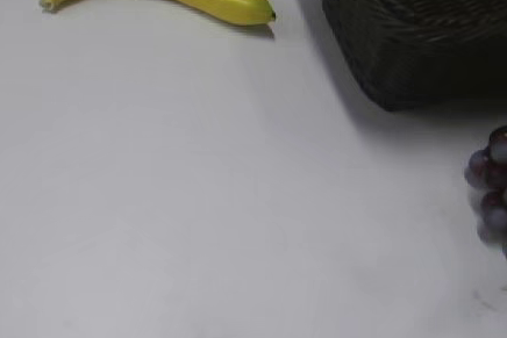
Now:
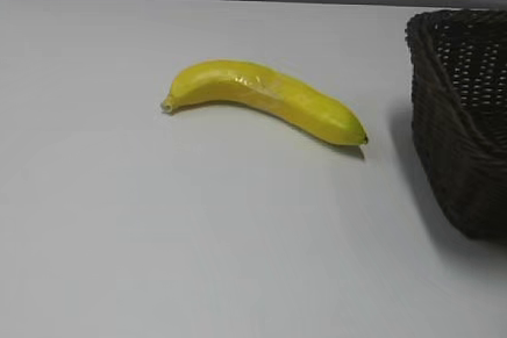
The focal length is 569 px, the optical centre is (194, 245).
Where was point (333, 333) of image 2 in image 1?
[262, 236]
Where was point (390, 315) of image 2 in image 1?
[317, 206]
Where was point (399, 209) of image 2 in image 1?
[315, 90]
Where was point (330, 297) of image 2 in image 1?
[256, 198]
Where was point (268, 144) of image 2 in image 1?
[168, 34]
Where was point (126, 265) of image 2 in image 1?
[33, 197]
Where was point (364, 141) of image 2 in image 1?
[272, 17]
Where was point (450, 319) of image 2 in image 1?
[376, 201]
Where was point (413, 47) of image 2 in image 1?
out of view
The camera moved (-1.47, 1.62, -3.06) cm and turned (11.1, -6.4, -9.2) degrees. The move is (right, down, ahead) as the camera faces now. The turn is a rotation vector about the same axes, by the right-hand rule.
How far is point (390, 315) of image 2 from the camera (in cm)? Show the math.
In image 1: (317, 206)
Lens distortion: small
With the camera's turn undone = (317, 206) rotated by (-11.1, 6.4, 9.2) degrees = (383, 343)
Parallax in y = 343 − 315 = 28 px
Pixels from centre = 343 − 245 = 98 px
Depth = (focal length × move down − pixels from centre × move ahead) ÷ parallax = (569 × 1.62 − 98 × (-3.06)) ÷ 28 = (921.78 − (-299.88)) ÷ 28 = 1221.66 ÷ 28 = 43.6 cm
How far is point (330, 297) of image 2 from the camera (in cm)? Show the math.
In image 1: (256, 198)
Lens distortion: small
With the camera's turn undone = (256, 198) rotated by (-11.1, 6.4, 9.2) degrees = (320, 324)
Parallax in y = 324 − 297 = 27 px
Pixels from centre = 324 − 245 = 79 px
Depth = (focal length × move down − pixels from centre × move ahead) ÷ parallax = (569 × 1.62 − 79 × (-3.06)) ÷ 27 = (921.78 − (-241.74)) ÷ 27 = 1163.52 ÷ 27 = 43.1 cm
